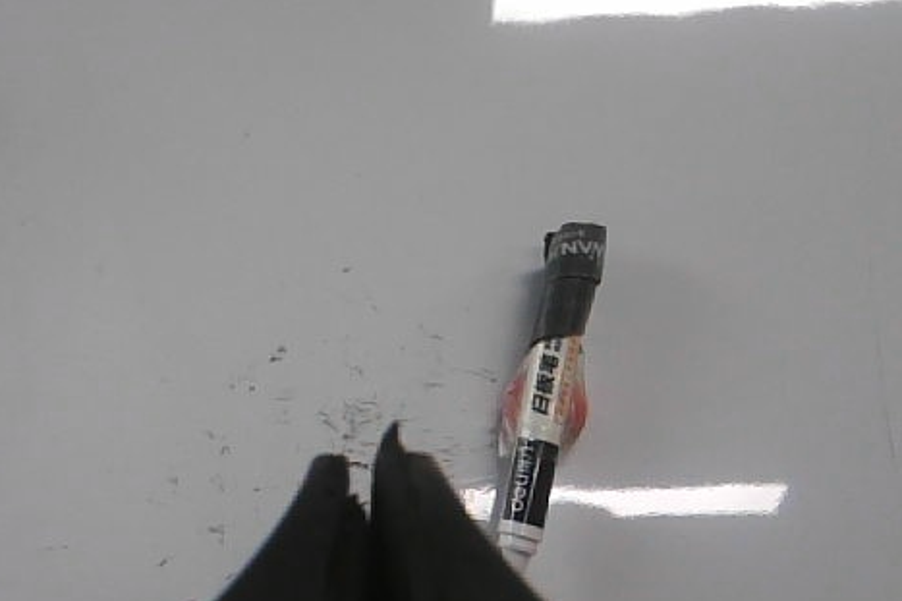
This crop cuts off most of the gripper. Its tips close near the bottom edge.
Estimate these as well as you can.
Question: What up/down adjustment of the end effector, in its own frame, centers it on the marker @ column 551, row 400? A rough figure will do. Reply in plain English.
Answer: In the gripper's frame, the vertical correction needed to align with the marker @ column 551, row 400 is 7 centimeters down.

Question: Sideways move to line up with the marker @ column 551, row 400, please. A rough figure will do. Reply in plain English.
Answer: The left/right displacement of the marker @ column 551, row 400 relative to the tool tip is 6 centimeters right.

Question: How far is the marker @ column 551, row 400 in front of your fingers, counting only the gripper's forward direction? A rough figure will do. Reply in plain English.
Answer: In the gripper's forward direction, the gap from the tips to the marker @ column 551, row 400 measures 19 centimeters.

